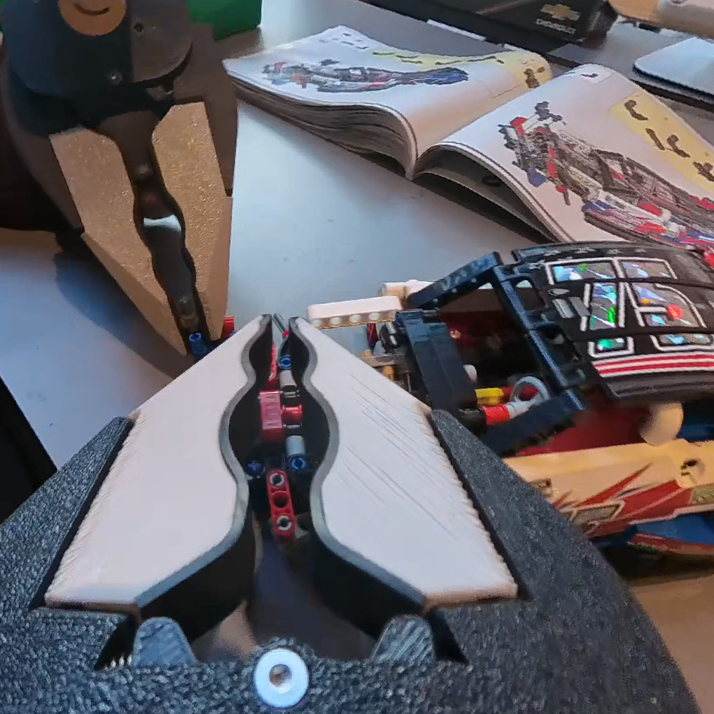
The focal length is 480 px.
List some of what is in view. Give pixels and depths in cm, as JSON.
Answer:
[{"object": "open instruction booklet", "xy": [487, 146], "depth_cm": 32.6}]

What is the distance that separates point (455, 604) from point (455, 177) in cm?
31.6

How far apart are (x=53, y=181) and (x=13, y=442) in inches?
7.24

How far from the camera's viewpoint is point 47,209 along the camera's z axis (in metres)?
0.28

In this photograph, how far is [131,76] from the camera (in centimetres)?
18.4

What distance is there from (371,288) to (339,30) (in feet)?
1.36

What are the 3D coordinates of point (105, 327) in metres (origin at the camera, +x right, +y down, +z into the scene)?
(-0.133, -0.015, 0.234)

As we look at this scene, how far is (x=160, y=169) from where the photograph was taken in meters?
0.19

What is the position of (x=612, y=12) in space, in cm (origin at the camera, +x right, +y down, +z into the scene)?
(27.4, -37.8, 59.0)

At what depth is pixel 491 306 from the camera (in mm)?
234

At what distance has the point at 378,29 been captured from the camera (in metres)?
0.57

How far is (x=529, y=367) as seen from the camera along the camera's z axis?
0.24m

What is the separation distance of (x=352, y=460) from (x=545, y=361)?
9.6cm

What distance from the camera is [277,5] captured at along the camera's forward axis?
614 millimetres

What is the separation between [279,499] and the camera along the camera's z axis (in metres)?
0.16
